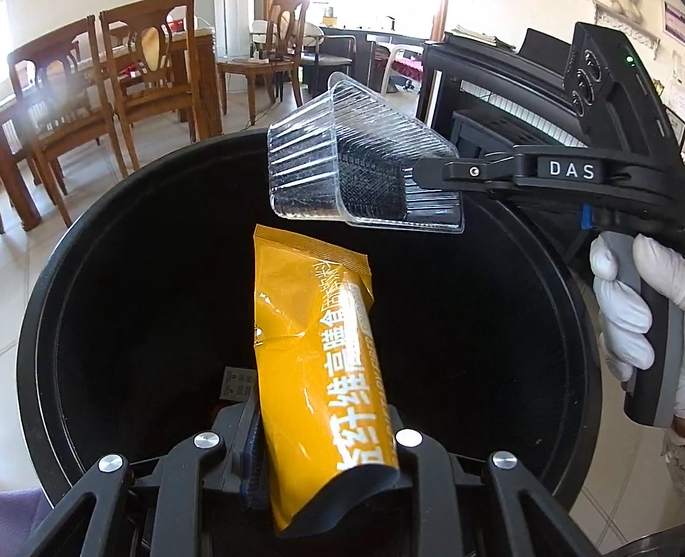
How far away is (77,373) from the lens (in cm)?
10.1

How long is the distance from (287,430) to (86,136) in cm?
173.1

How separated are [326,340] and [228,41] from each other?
3407mm

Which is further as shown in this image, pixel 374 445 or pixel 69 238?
pixel 69 238

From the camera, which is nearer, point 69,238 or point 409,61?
point 69,238

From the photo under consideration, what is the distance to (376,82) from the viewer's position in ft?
9.017

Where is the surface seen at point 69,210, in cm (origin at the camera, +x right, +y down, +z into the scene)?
(-147.8, -41.5, 127.2)

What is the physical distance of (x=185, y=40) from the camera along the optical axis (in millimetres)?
1081

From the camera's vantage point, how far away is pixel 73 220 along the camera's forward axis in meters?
1.221

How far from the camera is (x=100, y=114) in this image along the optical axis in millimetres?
1077

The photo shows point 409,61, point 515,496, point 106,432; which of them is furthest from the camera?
point 409,61

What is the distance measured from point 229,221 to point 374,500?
8.25 inches

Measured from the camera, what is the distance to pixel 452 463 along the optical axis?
0.069m

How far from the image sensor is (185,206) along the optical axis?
0.639 feet

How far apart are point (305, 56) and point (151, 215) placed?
255.6cm

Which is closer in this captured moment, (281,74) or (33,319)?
(33,319)

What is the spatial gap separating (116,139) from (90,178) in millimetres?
564

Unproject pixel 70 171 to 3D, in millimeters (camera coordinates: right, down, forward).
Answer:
(-1882, -817, 1576)

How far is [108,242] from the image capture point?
0.142 m

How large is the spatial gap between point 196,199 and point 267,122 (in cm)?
220.5

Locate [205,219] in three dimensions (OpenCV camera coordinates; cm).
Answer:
(-9.6, -4.3, 21.0)

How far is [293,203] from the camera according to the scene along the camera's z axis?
14.8 centimetres

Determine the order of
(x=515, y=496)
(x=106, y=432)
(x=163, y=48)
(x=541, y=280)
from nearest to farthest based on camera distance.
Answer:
1. (x=515, y=496)
2. (x=106, y=432)
3. (x=541, y=280)
4. (x=163, y=48)
